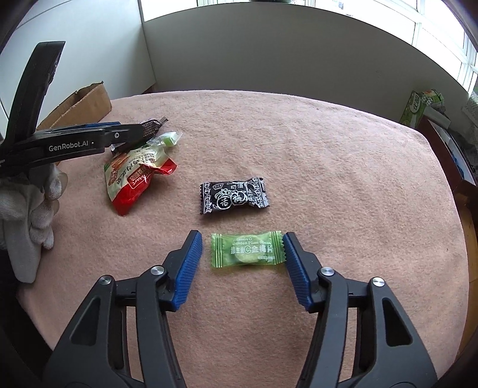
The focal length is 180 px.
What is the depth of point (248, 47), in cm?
50.4
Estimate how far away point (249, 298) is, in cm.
9.6
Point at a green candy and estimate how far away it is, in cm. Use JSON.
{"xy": [229, 249], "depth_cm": 11.3}
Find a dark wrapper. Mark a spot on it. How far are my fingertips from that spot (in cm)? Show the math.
Where the fingertips would meet: pixel (241, 239), depth: about 12.9 cm
Dark wrapper: pixel (218, 195), depth: about 13.6 cm
Ahead = object depth - fingertip depth = 13.6 - 12.9 = 0.7 cm
Right of the fingertips: about -1.7 cm
Down from the fingertips: about -3.1 cm
Distance = sqrt(ahead^2 + right^2 + down^2) = sqrt(0.7^2 + (-1.7)^2 + (-3.1)^2) = 3.6 cm
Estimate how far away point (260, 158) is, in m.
0.168
